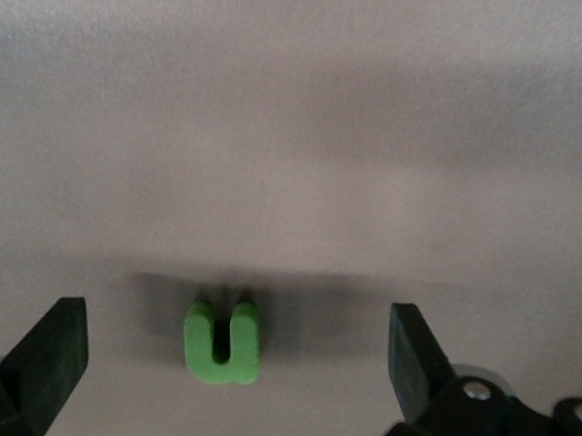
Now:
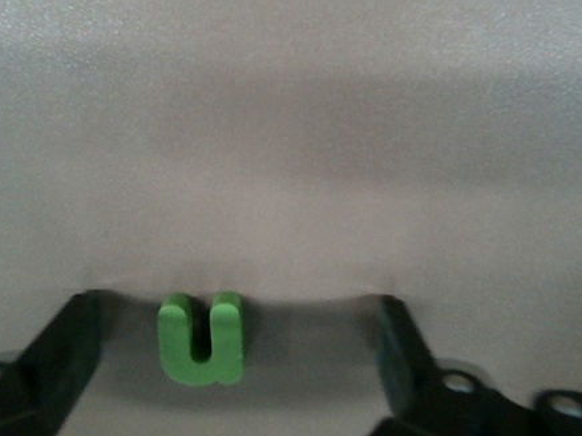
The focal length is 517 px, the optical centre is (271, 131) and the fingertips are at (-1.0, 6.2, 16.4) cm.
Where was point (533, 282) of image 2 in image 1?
[543, 277]
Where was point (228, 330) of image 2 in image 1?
[245, 339]
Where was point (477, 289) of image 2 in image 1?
[487, 282]
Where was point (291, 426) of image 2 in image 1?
[301, 420]
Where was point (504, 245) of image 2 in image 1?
[515, 236]
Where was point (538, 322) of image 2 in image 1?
[547, 320]
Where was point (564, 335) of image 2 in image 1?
[572, 334]
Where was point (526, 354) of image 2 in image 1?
[534, 353]
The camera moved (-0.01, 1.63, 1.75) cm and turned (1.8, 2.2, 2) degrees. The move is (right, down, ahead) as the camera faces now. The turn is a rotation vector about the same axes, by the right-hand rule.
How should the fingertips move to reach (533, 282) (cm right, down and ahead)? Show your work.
Same point in image 1: (543, 277)
Lens distortion: small
Without the rotation = (543, 277) rotated by (-1.8, -2.2, -2) degrees = (526, 282)
Parallax in x = 526 - 533 = -7 px, too small to triangulate
Estimated depth ≈ 14.6 cm
Right of the camera = (x - centre x) · depth / focal length = (533 - 271) · 14.6 / 517 = 7.4 cm
Down from the camera = (y - centre y) · depth / focal length = (282 - 131) · 14.6 / 517 = 4.3 cm
Offset = (right, down, depth) - fingertips = (7.4, 4.3, 14.6) - (-1.0, 6.2, 16.4) = (8.4, -1.9, -1.8) cm
Would closing now pinch that exact spot? no
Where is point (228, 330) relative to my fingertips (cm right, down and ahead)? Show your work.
Same point in image 1: (245, 339)
Lens distortion: small
Without the rotation = (245, 339) rotated by (-1.8, -2.2, -2) degrees = (232, 360)
Parallax in y = 360 - 330 = 30 px
Pixels from centre = 360 - 131 = 229 px
Depth = (focal length · move down - pixels from centre · move ahead) / parallax = (517 · 1.63 - 229 · 1.75) / 30 = (842.71 - 400.75) / 30 = 441.96 / 30 = 14.7 cm
Right of the camera = (x - centre x) · depth / focal length = (228 - 271) · 14.7 / 517 = -1.2 cm
Down from the camera = (y - centre y) · depth / focal length = (330 - 131) · 14.7 / 517 = 5.7 cm
Offset = (right, down, depth) - fingertips = (-1.2, 5.7, 14.7) - (-1.0, 6.2, 16.4) = (-0.2, -0.5, -1.7) cm
Would closing now pinch that exact spot? yes
